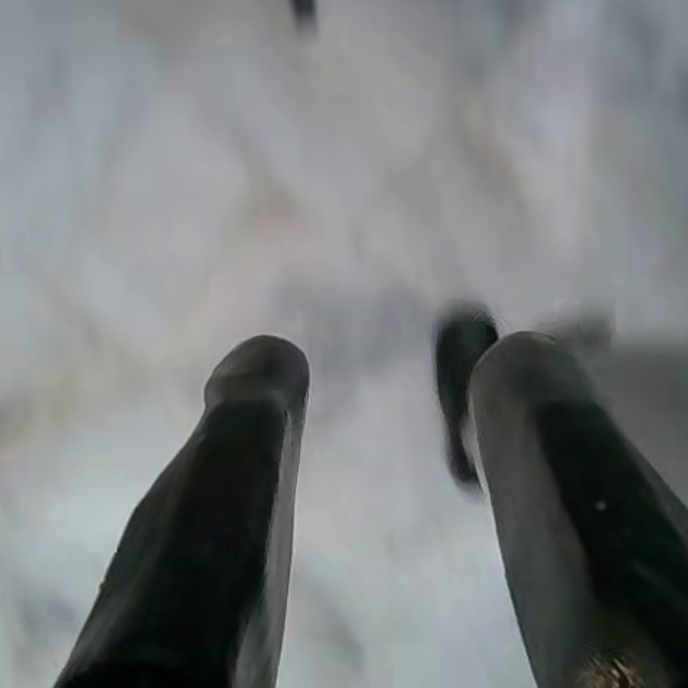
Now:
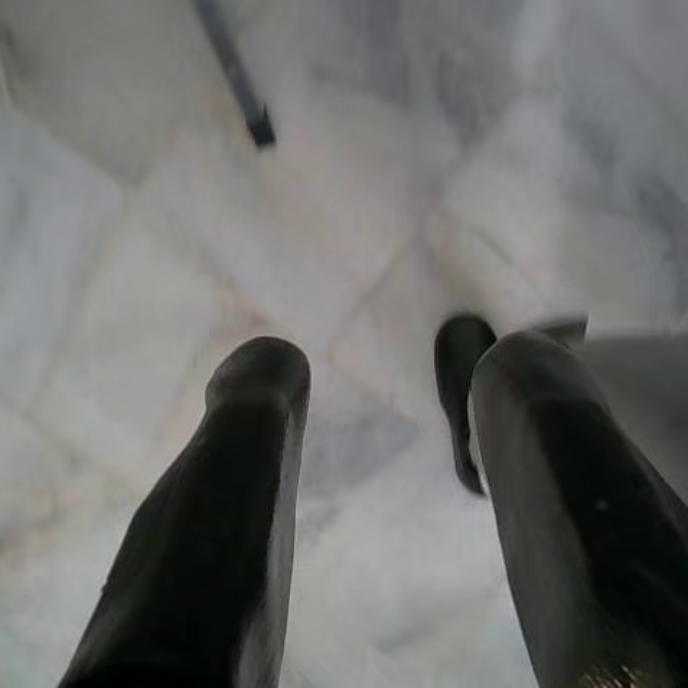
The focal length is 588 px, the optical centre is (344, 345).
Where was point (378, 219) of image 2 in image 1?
[415, 109]
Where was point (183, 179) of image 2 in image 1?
[224, 58]
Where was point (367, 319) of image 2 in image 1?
[396, 209]
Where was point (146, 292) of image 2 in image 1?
[177, 169]
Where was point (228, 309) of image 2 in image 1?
[258, 191]
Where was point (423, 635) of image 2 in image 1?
[429, 538]
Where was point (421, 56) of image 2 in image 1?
out of view
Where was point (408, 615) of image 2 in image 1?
[415, 516]
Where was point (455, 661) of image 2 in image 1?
[459, 567]
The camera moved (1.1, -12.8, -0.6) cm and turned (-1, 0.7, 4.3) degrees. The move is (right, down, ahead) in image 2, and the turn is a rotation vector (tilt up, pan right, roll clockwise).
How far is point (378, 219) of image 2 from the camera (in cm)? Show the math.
Match in image 1: (415, 109)
Lens distortion: small
Without the rotation = (415, 109) rotated by (1, -0.7, -4.3) degrees = (390, 93)
Shift in y = 93 - 219 = -126 px
Pixels from centre = 93 - 345 = -252 px
Depth = (focal length * move down - pixels from centre * move ahead) / shift = (588 * (-12.8) - (-252) * (-0.6)) / (-126) = (-7526.4 - 151.2) / (-126) = -7677.6 / (-126) = 60.9 cm
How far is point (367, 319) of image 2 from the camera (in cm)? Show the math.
Match in image 1: (396, 209)
Lens distortion: small
Without the rotation = (396, 209) rotated by (1, -0.7, -4.3) degrees = (378, 195)
Shift in y = 195 - 319 = -124 px
Pixels from centre = 195 - 345 = -150 px
Depth = (focal length * move down - pixels from centre * move ahead) / shift = (588 * (-12.8) - (-150) * (-0.6)) / (-124) = (-7526.4 - 90) / (-124) = -7616.4 / (-124) = 61.4 cm
